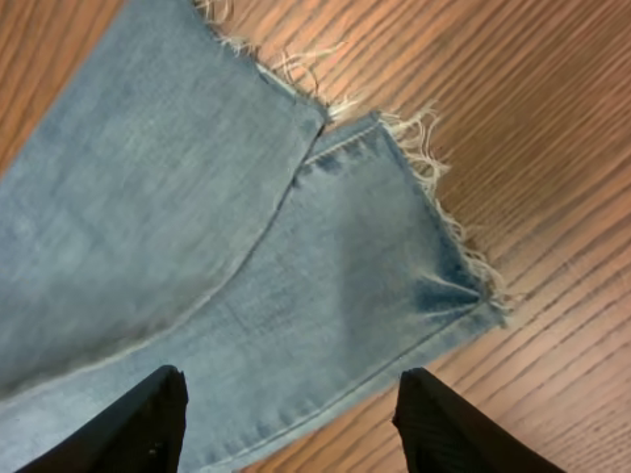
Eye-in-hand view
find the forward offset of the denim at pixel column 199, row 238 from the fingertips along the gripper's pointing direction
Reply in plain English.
Something like 152 mm.
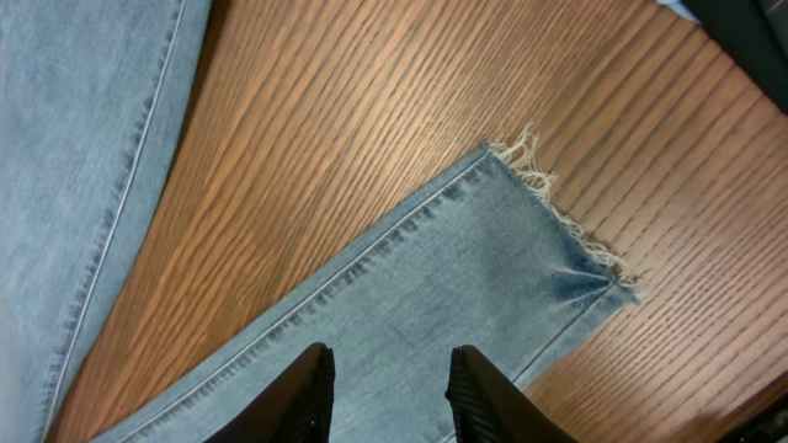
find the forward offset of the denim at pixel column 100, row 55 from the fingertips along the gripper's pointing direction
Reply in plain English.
Something like 223 mm.
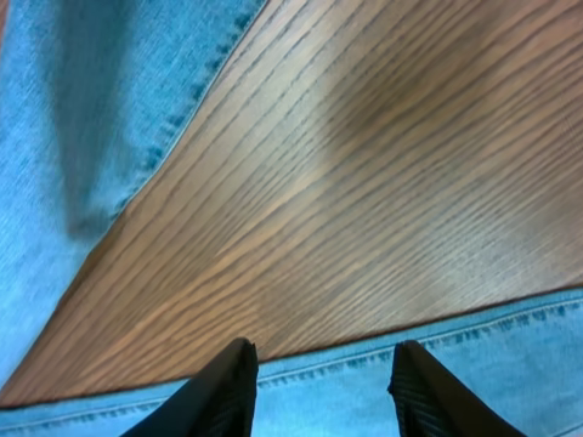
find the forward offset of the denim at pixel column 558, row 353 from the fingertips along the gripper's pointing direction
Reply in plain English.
Something like 147 mm.
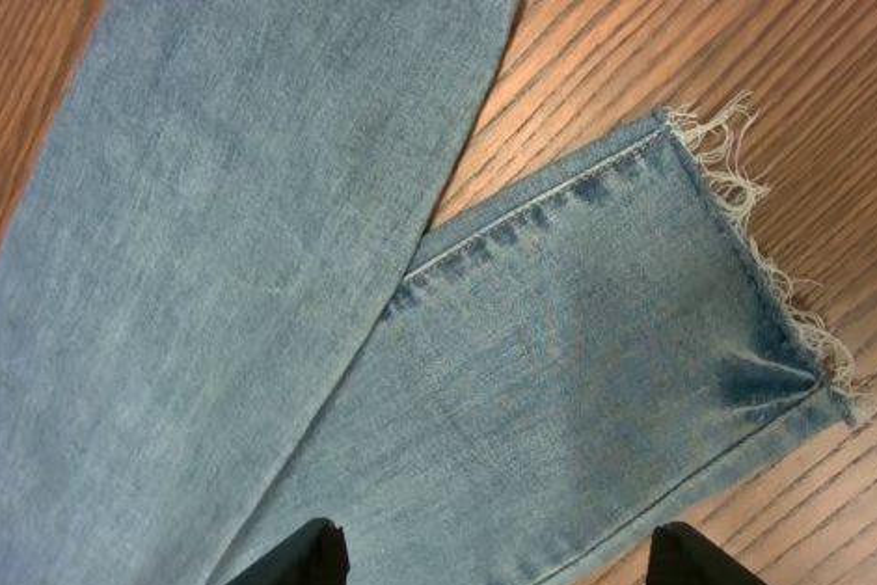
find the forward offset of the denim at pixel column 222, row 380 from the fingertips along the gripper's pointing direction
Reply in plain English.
Something like 161 mm.
